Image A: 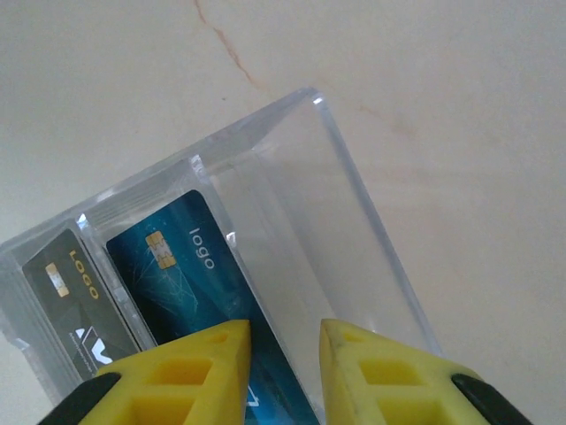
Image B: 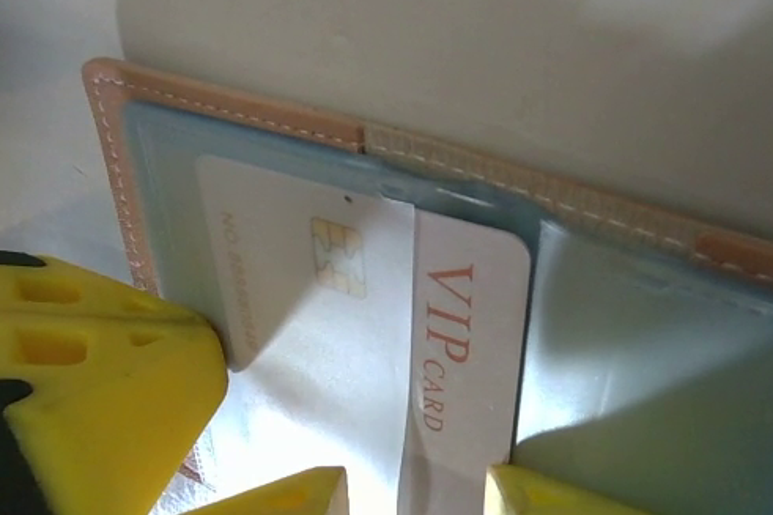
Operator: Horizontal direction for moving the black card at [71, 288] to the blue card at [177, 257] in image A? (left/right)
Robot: right
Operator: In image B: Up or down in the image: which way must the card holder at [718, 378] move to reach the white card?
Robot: up
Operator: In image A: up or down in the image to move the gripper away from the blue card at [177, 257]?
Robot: down
